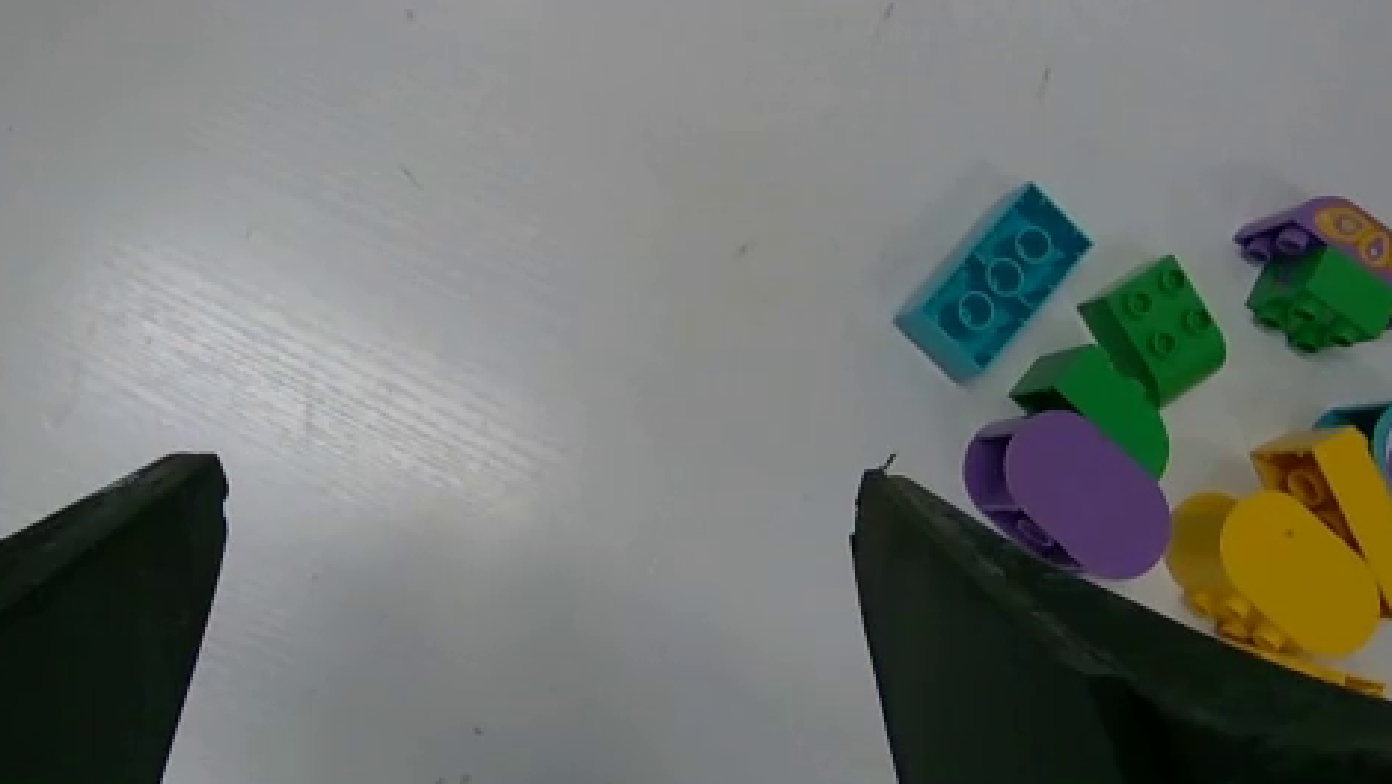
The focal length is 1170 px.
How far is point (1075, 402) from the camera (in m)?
0.38
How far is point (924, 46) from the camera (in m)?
0.42
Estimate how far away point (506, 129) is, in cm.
39.8
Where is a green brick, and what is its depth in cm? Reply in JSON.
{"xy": [1150, 319], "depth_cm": 40.0}
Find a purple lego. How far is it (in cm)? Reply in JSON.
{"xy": [1058, 485], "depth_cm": 37.4}
